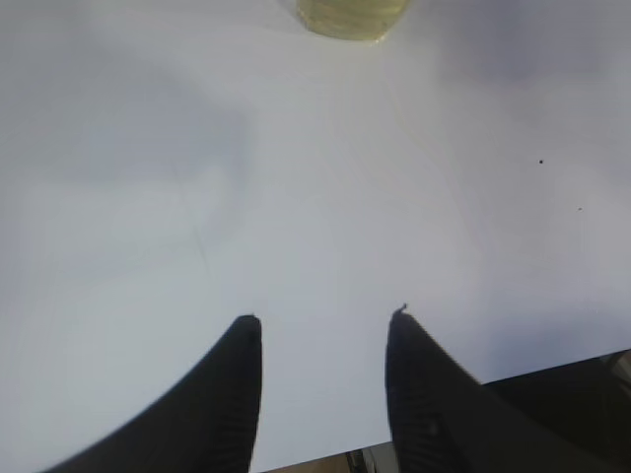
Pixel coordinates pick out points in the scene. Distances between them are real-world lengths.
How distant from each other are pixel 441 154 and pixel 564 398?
0.192m

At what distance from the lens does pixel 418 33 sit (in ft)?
0.976

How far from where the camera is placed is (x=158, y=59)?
29.2cm

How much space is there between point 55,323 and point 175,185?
0.117 m

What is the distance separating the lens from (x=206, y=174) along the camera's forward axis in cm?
30.2

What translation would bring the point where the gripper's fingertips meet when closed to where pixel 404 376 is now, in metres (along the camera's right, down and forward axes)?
(0.016, 0.000, -0.022)

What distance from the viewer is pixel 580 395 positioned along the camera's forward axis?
0.341 m

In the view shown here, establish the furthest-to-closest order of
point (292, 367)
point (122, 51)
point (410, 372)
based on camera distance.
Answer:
point (292, 367)
point (122, 51)
point (410, 372)

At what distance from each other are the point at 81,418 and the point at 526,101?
35.2 centimetres

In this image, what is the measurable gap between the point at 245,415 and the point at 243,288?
217 mm

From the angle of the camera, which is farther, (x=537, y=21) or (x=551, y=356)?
(x=551, y=356)

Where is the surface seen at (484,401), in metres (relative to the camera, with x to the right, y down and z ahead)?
(0.028, 0.030, 0.080)

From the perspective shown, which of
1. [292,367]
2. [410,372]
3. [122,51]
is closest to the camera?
[410,372]

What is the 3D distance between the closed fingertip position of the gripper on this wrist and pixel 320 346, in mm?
208

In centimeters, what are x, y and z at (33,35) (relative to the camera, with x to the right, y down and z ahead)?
(-16.6, -10.8, 28.6)

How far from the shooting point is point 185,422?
0.242 feet

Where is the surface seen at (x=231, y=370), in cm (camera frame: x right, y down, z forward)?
(-1.6, 2.8, 9.0)

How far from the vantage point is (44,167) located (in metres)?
0.297

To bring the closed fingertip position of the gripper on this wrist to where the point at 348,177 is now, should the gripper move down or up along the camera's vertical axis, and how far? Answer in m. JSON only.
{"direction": "up", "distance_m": 0.059}

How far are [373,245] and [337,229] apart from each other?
0.026 metres

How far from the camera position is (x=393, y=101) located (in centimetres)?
30.2

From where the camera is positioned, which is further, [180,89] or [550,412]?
[550,412]

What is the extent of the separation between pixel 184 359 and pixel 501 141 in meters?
0.247

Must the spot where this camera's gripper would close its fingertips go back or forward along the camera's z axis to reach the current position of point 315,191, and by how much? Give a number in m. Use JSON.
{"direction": "forward", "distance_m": 0.187}

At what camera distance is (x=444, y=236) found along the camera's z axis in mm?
316

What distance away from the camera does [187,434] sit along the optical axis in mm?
70
